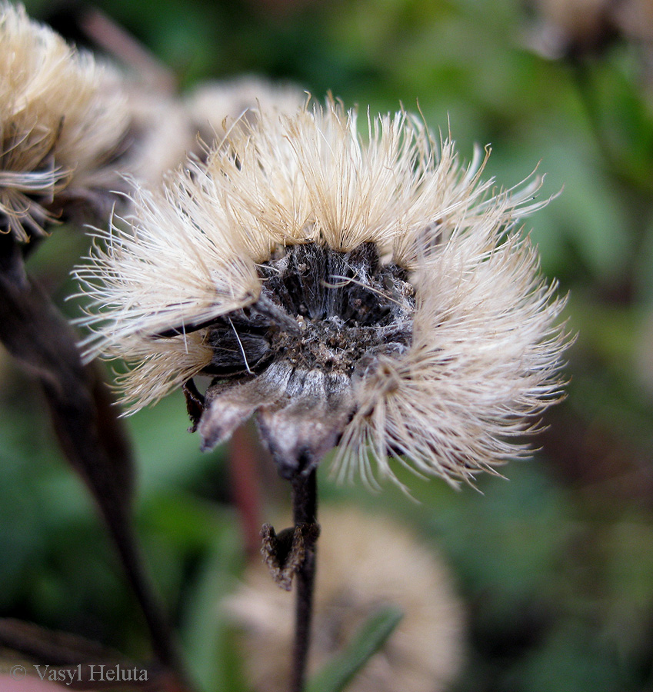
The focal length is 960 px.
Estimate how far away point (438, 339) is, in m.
0.050
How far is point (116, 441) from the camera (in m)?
0.068
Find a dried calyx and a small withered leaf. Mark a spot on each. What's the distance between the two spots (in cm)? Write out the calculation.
Dried calyx: pixel (303, 349), depth ~ 5.1 cm
Small withered leaf: pixel (287, 550), depth ~ 4.9 cm
Offset in the image plane ~ 1.0 cm
Depth offset = 5.1 - 4.9 = 0.2 cm
Distance = sqrt(offset in the image plane**2 + depth offset**2) = sqrt(1.0**2 + 0.2**2) = 1.0 cm
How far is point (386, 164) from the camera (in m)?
0.053
